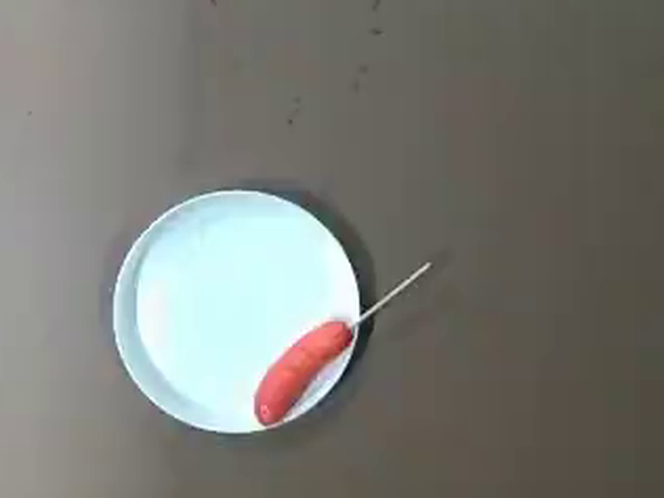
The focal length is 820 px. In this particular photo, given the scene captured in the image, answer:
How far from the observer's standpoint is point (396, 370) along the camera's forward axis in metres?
0.64

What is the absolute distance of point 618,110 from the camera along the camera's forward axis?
0.65m

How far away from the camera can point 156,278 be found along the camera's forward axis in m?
0.60

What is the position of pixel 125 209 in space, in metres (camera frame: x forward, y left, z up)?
(0.598, 0.155, 0.030)

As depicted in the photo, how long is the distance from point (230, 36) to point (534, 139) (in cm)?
23.9

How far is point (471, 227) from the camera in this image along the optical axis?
2.095 feet

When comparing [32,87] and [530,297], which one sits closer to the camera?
[32,87]

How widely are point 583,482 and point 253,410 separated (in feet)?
0.92

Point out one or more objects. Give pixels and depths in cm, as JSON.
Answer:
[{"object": "plate", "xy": [234, 309], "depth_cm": 61.4}]

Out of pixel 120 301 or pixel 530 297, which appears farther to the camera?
pixel 530 297

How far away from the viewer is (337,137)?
61.6cm

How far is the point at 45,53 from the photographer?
57.8 cm

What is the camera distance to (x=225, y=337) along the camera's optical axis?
615mm

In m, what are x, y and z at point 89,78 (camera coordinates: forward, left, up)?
(0.584, 0.176, 0.123)

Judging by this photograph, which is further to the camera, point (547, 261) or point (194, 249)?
point (547, 261)

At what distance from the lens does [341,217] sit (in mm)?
623

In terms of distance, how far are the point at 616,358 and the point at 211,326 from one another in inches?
12.66

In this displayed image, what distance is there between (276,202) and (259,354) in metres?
0.12
